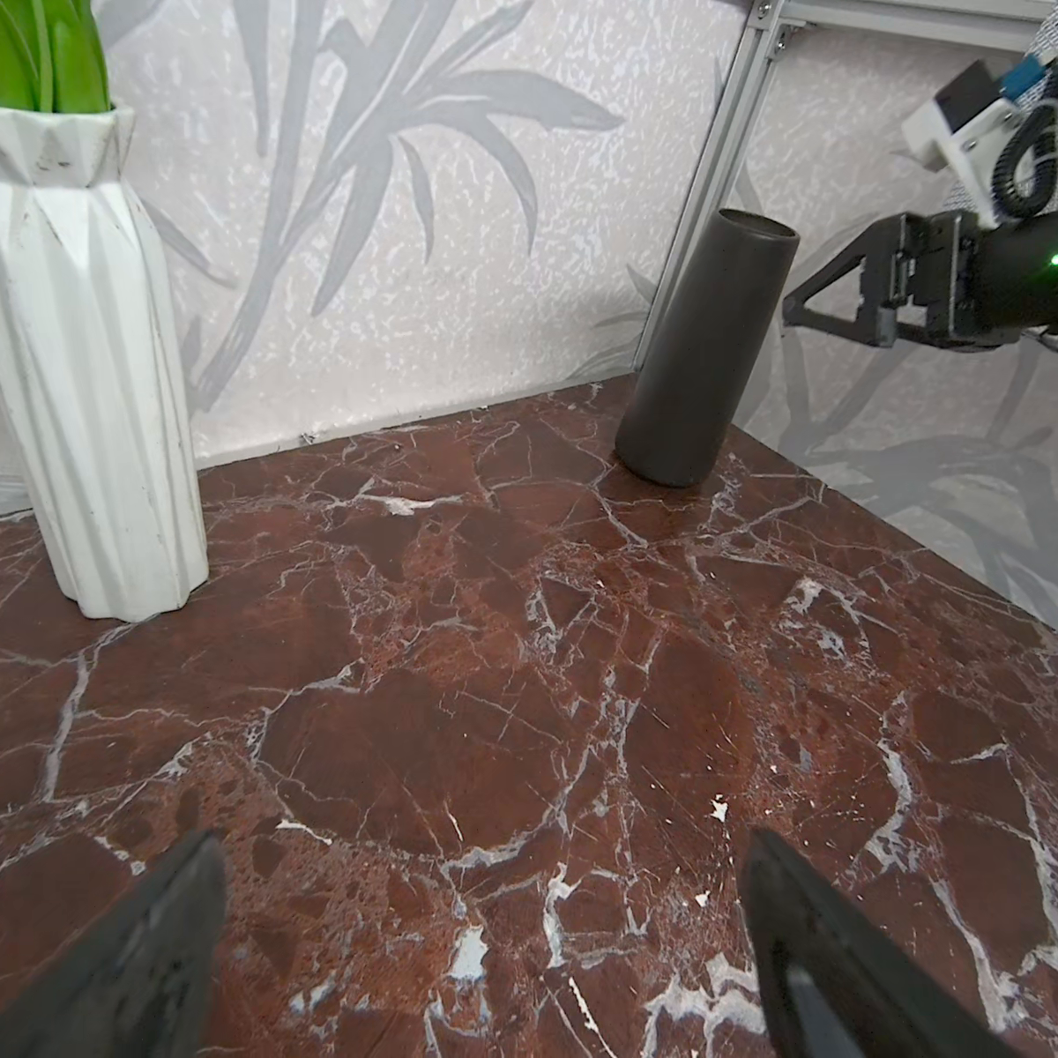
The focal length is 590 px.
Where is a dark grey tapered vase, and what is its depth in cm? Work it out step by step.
Location: (723, 306)
Endpoints: (658, 329), (753, 367)
Span in pixels = sqrt((753 - 658)^2 + (367 - 329)^2) = 102 px
Physical span: about 8.4 cm
Depth = focal length * physical span / span in pixels = 590 * 8.4 / 102 = 48.6 cm
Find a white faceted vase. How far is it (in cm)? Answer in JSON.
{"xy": [53, 236], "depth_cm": 23.1}
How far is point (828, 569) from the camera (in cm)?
51.8
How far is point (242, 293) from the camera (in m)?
0.458
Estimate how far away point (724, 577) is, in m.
0.483
